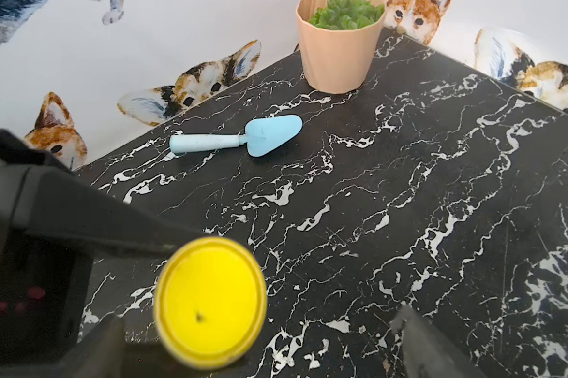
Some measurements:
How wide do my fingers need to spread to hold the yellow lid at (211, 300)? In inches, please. 1.3 in
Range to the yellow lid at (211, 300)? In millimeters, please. 95 mm
